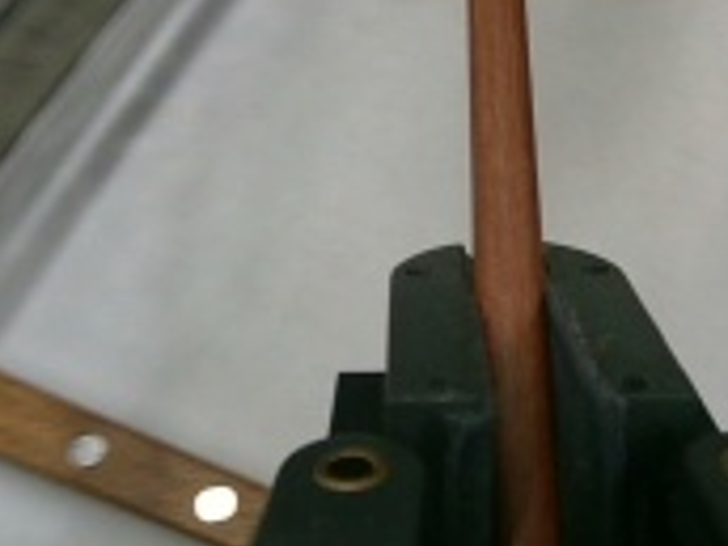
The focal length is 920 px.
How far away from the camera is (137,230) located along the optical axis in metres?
0.206

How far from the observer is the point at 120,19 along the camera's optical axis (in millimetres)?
233

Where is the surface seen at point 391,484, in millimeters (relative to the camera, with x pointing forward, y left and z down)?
(70, -2, 16)

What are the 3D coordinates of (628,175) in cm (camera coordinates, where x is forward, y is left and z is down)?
(20.7, -6.1, -2.2)

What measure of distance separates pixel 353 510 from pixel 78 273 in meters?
0.149

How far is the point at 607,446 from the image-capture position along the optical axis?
0.075 m

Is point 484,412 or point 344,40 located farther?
point 344,40

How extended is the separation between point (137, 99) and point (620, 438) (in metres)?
0.174

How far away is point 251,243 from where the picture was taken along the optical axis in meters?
0.204

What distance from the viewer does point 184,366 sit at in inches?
7.52

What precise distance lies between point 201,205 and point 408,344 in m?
0.129

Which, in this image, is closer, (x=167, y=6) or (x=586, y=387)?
(x=586, y=387)

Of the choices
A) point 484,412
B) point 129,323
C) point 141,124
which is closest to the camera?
point 484,412

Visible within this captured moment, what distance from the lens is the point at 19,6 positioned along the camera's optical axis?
7.77 inches

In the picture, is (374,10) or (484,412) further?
(374,10)

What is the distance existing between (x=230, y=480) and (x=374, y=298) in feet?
0.164

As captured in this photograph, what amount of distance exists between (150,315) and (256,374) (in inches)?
1.05

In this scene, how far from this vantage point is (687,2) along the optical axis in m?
0.229

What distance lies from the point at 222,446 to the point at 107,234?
0.056 m

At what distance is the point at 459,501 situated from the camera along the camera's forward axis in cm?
7.8

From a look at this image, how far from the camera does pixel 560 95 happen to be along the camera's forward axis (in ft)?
0.713

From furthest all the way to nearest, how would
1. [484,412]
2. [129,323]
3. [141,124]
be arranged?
[141,124] → [129,323] → [484,412]

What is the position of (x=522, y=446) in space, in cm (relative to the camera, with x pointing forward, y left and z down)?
(8.7, -1.5, 1.7)
